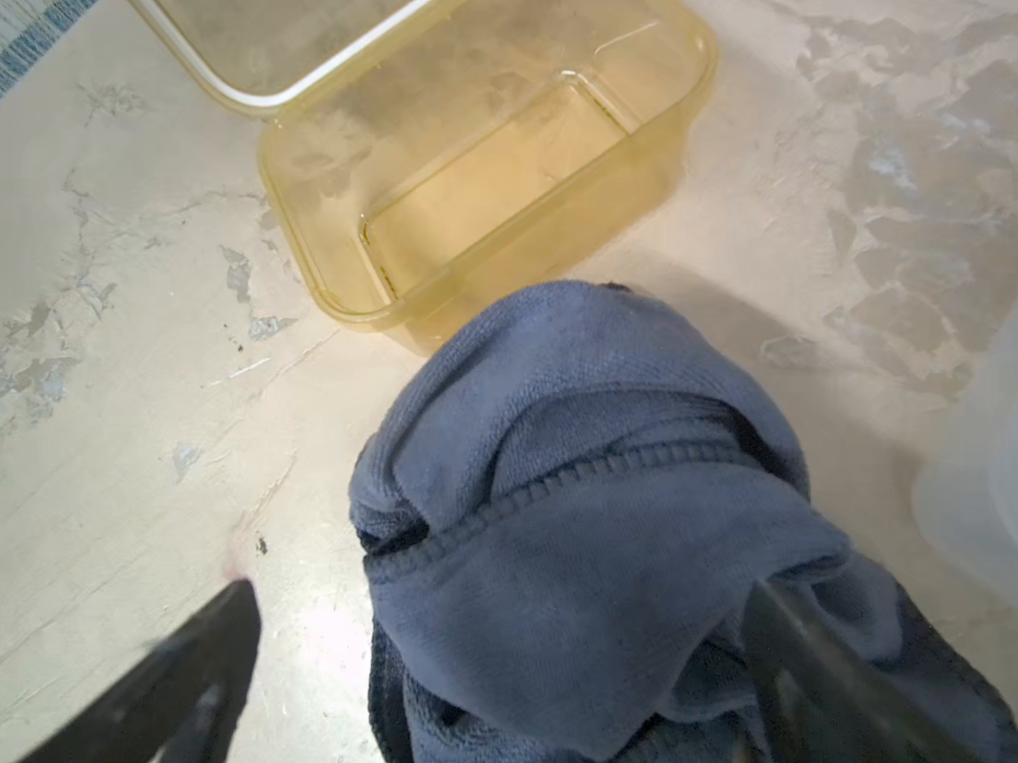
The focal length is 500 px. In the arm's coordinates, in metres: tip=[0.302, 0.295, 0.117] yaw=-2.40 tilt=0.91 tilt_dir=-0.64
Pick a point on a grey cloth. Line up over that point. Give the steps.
Grey cloth: pixel (579, 491)
Where the gripper would land: (534, 612)
Error right in the picture ≈ 0.013 m
Error up in the picture ≈ 0.026 m
Picture right, in the arm's axes = (cos(yaw), sin(yaw)) = (cos(-2.40), sin(-2.40)) = (-0.737, -0.675)
Picture up, in the arm's axes = (-sin(yaw), cos(yaw)) = (0.675, -0.737)
Move = error right * picture right + error up * picture up = 0.013 * (-0.737, -0.675) + 0.026 * (0.675, -0.737) = (0.008, -0.028) m
New position = tip + move = (0.302, 0.295) + (0.008, -0.028) = (0.310, 0.267) m
Length of the move = sqrt(0.008^2 + (-0.028)^2) = 0.029 m
Lined up before the move (within 0.02 m)? 0.029 >= 0.02, so no
